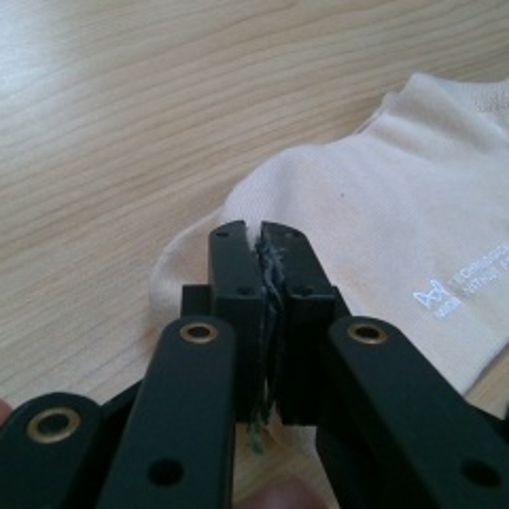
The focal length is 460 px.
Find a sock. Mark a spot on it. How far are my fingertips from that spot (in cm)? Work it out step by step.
Where the fingertips would meet: pixel (247, 285), depth ≈ 11.4 cm
Sock: pixel (452, 206), depth ≈ 16.2 cm
Forward = object depth - fingertip depth = 16.2 - 11.4 = 4.8 cm
Right of the fingertips ≈ 7.7 cm
Down from the fingertips ≈ -2.4 cm
Straight-line distance = √(forward² + right² + down²) = √(4.8² + 7.7² + (-2.4)²) = 9.4 cm
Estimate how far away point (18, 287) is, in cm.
13.2
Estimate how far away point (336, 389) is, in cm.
7.5
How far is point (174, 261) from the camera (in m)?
0.12
